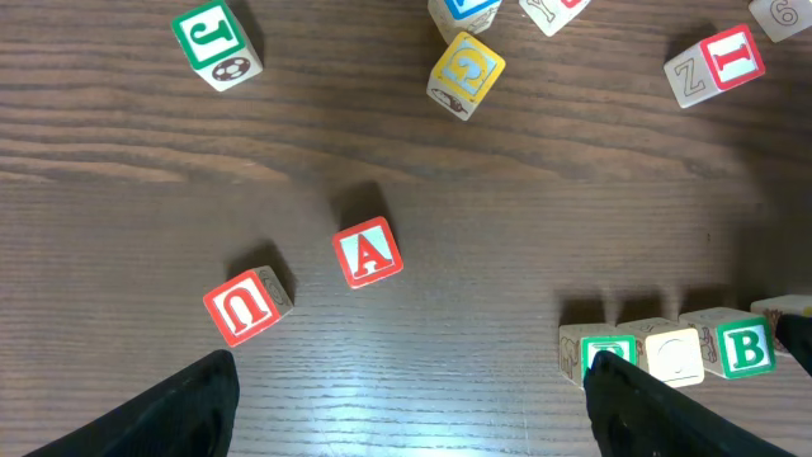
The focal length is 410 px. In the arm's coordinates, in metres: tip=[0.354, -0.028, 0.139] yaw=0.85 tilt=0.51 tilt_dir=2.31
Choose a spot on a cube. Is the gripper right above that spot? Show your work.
Cube: pixel (466, 71)
Where the gripper would land: (390, 299)
Offset right in the image ≈ 0.037 m
Offset up in the image ≈ 0.123 m
Image right, in the arm's axes = (cos(yaw), sin(yaw)) = (cos(0.85), sin(0.85)) = (0.660, 0.751)
Image up, in the arm's axes = (-sin(yaw), cos(yaw)) = (-0.751, 0.660)
Move = offset right × image right + offset up × image up = 0.037 × (0.660, 0.751) + 0.123 × (-0.751, 0.660) = (-0.068, 0.109) m
Goal = tip + move = (0.354, -0.028) + (-0.068, 0.109) = (0.286, 0.081) m
Length of the move = √((-0.068)² + 0.109²) = 0.128 m
Lined up (within 0.02 m)? 0.128 ≥ 0.02, so no
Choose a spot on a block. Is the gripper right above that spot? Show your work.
Block: pixel (209, 33)
Where the gripper would land: (390, 299)
Offset right in the image ≈ -0.097 m
Offset up in the image ≈ 0.139 m
Image right, in the arm's axes = (cos(yaw), sin(yaw)) = (cos(0.85), sin(0.85)) = (0.660, 0.751)
Image up, in the arm's axes = (-sin(yaw), cos(yaw)) = (-0.751, 0.660)
Move = offset right × image right + offset up × image up = -0.097 × (0.660, 0.751) + 0.139 × (-0.751, 0.660) = (-0.168, 0.019) m
Goal = tip + move = (0.354, -0.028) + (-0.168, 0.019) = (0.186, -0.009) m
Length of the move = √((-0.168)² + 0.019²) = 0.169 m
Lined up (within 0.02 m)? 0.169 ≥ 0.02, so no
